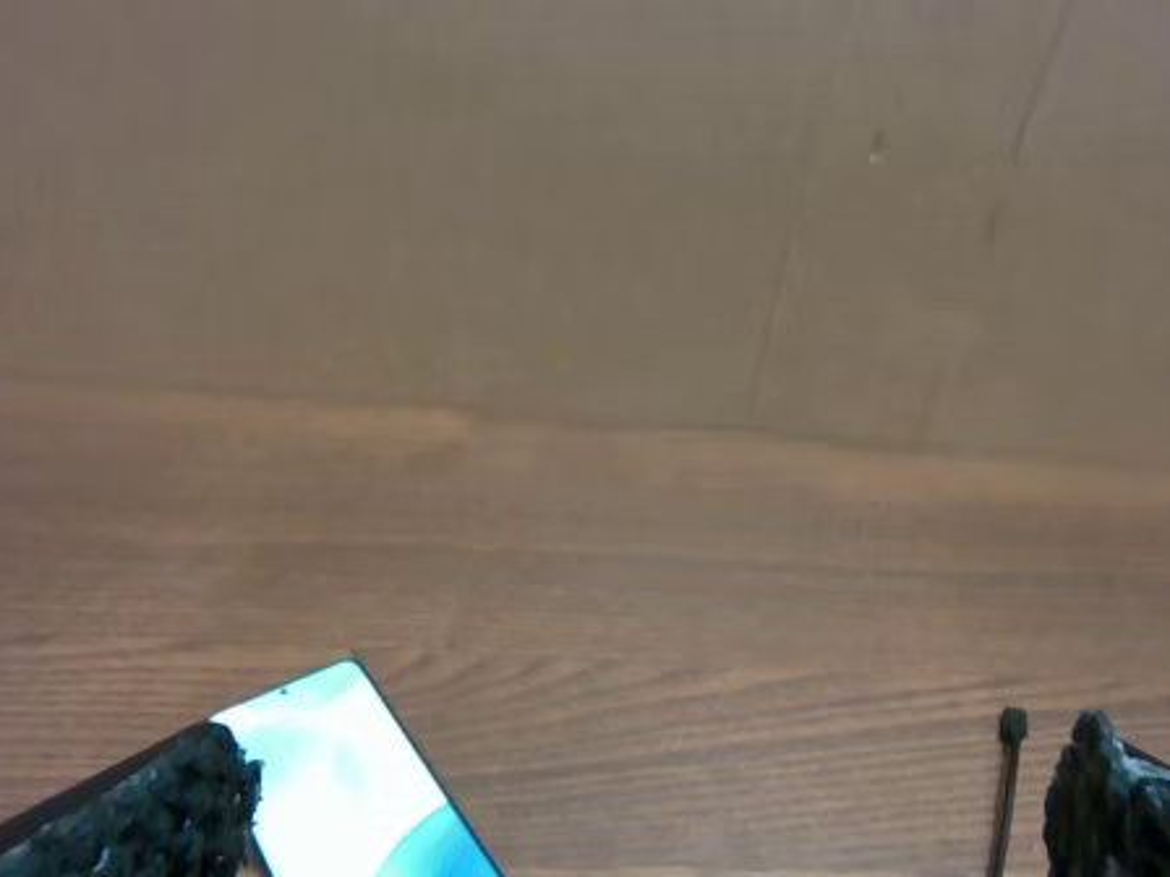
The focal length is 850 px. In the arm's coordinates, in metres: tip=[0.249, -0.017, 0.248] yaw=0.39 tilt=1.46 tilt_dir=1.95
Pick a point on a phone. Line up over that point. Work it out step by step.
Phone: at (385, 873)
Going straight down, the gripper lands: below the picture
Offset right in the picture ≈ -0.074 m
Offset up in the picture ≈ 0.134 m
Picture right, in the arm's axes = (cos(yaw), sin(yaw)) = (cos(0.39), sin(0.39)) = (0.925, 0.380)
Picture up, in the arm's axes = (-sin(yaw), cos(yaw)) = (-0.380, 0.925)
Move = offset right × picture right + offset up × picture up = -0.074 × (0.925, 0.380) + 0.134 × (-0.380, 0.925) = (-0.119, 0.096) m
Target = tip + move = (0.249, -0.017) + (-0.119, 0.096) = (0.130, 0.079) m
Length of the move = √((-0.119)² + 0.096²) = 0.153 m
Lined up before moving (within 0.02 m)? 0.153 ≥ 0.02, so no
